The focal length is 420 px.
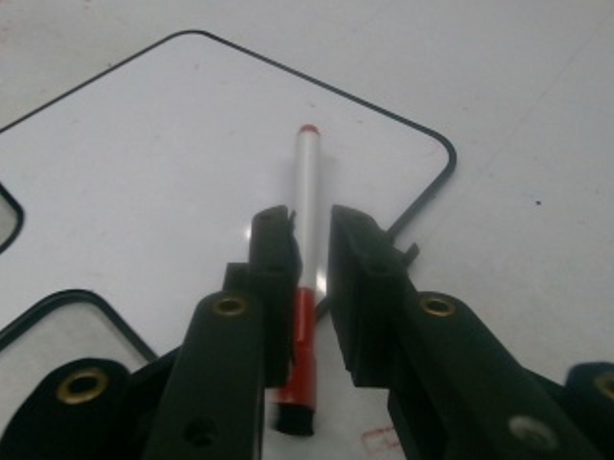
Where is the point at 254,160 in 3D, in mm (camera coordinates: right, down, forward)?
(-25, -34, 199)

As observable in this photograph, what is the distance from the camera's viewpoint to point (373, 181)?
19.0cm

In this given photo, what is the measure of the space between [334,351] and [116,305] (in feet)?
0.276

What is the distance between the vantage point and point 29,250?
169mm

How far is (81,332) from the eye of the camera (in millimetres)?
150

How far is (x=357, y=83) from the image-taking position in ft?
0.783

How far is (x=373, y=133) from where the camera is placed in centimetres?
20.8

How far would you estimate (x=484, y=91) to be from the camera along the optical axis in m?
0.230

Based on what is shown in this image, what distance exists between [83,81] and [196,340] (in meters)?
0.252

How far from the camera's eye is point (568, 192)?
0.612ft

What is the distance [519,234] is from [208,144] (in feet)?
0.478

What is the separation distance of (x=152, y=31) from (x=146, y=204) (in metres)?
0.166

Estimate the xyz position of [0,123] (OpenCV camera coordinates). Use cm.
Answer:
(-17.8, -6.2, 22.9)

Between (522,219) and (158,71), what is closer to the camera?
(522,219)

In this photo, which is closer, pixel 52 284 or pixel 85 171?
pixel 52 284

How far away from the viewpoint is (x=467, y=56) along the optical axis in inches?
9.86

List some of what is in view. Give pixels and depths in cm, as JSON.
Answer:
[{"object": "small white handled whiteboard", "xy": [158, 163], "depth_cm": 19.9}, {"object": "marker", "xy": [307, 177], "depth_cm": 18.2}]

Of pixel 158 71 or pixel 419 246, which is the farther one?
pixel 158 71
